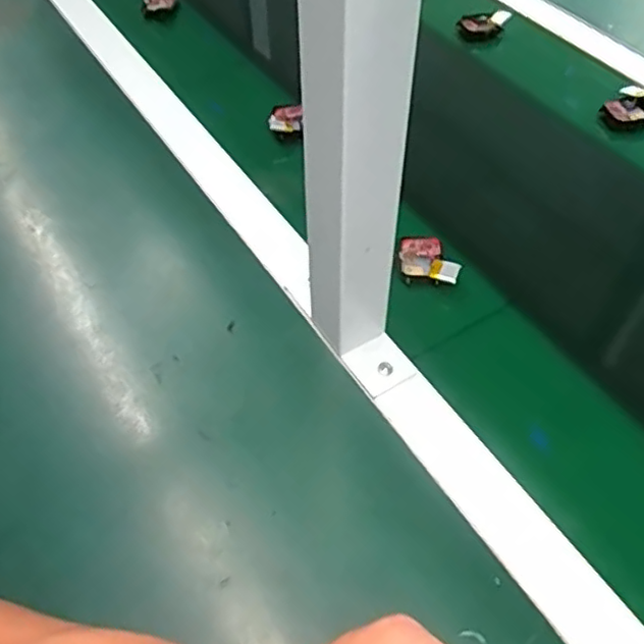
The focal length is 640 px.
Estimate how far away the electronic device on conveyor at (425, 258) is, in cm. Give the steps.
Edge pixels: (399, 265), (461, 266)
Real size ≈ 4.9 cm
Apparent size = √((461 - 399)² + (266 - 265)²) = 62 px
Distance = focal length × real size / apparent size = 640 × 4.9 / 62 = 50.6 cm
